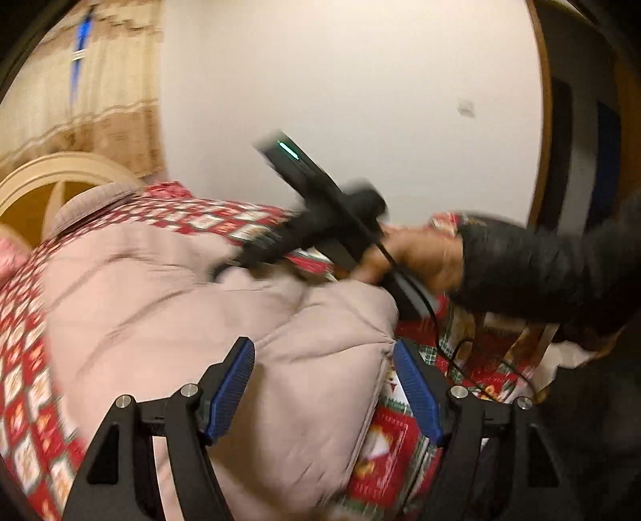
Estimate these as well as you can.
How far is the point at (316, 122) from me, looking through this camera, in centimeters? 121.2 cm.
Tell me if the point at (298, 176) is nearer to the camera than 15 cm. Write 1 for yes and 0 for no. 0
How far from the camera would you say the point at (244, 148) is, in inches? 58.8 in.
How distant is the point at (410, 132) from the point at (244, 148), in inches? 43.5 in.
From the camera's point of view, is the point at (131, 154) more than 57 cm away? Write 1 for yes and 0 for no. 1
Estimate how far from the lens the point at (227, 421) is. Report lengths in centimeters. 7.1 cm.
